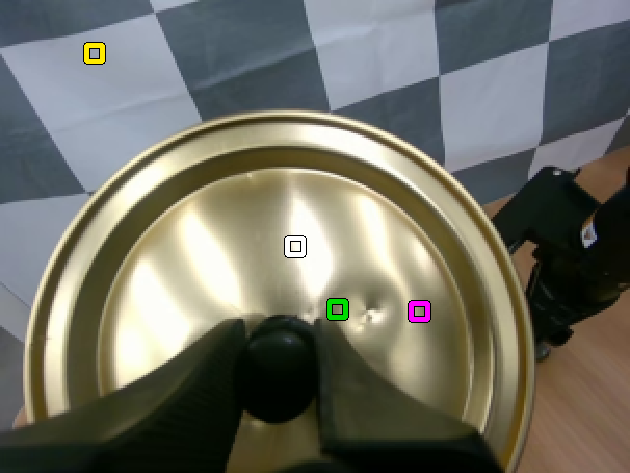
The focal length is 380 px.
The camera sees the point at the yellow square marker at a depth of 39 centimeters.
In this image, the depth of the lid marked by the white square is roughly 15 centimeters.
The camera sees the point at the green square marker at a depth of 15 centimeters.
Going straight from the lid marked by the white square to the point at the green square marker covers 3 centimeters.
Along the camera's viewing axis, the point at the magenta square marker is 15 centimeters out.
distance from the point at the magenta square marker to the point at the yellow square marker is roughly 42 centimeters
